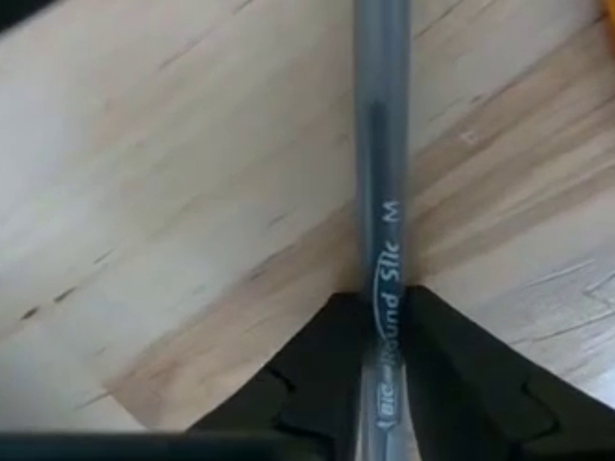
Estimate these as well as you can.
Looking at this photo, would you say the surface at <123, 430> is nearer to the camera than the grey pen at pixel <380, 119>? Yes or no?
No
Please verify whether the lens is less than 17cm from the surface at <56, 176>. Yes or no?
Yes
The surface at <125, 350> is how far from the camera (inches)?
4.4in
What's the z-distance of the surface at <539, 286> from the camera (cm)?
9.9cm
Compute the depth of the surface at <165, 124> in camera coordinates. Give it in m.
0.092m
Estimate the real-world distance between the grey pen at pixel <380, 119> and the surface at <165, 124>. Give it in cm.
3.3cm
